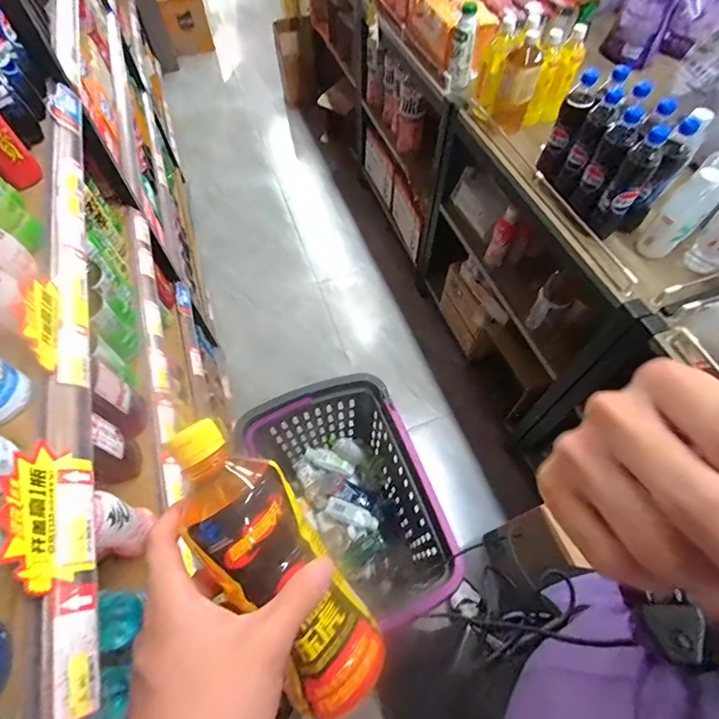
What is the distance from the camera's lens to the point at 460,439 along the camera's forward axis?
1.631 m

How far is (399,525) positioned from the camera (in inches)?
51.01

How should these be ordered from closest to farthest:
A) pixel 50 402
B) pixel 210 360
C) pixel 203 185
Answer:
1. pixel 50 402
2. pixel 210 360
3. pixel 203 185

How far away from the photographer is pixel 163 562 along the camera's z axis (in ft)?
0.765

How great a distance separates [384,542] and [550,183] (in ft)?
3.531

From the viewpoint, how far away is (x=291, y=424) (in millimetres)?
1237

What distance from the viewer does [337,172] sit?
2.179 m

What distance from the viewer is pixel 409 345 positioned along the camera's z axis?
1803 mm

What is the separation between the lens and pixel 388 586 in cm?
124.9

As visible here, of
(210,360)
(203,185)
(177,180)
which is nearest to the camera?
(210,360)

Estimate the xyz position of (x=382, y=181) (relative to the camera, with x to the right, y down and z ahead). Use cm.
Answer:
(11.0, -84.8, 198.2)

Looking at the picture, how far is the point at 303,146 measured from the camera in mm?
2584

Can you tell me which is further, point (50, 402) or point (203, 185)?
point (203, 185)

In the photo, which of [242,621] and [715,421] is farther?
[242,621]

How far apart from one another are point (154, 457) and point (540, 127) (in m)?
1.217

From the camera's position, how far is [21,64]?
26.88 inches

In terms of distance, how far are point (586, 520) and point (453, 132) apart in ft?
4.293

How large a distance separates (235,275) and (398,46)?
44.22 inches

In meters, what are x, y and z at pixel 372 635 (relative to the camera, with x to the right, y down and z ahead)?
(0.008, 0.179, 0.280)

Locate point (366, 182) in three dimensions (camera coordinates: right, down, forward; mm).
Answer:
(39, -931, 2185)

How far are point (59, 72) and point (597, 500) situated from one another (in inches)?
43.31

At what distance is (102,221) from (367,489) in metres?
1.014

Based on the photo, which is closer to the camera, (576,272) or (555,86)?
(576,272)
